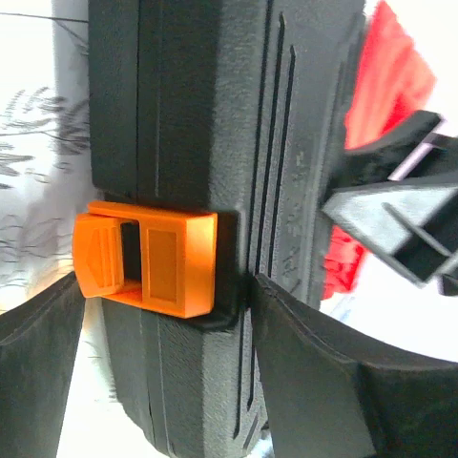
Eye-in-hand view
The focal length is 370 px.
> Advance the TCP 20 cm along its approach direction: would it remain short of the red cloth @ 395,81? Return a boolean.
True
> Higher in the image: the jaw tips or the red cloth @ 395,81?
The red cloth @ 395,81
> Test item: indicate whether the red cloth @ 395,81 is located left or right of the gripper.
Right
